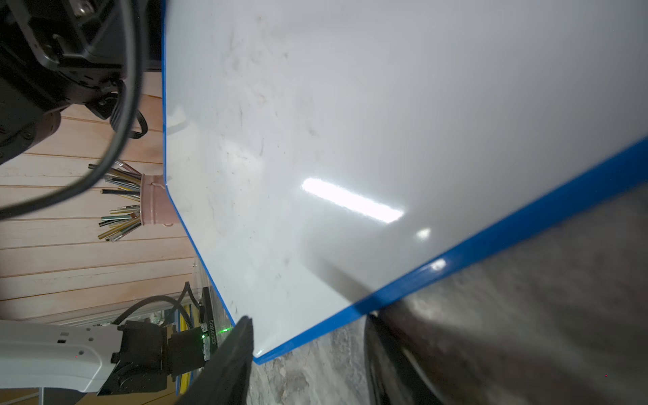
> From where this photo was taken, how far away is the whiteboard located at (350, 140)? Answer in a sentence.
The depth of the whiteboard located at (350, 140) is 79 millimetres.
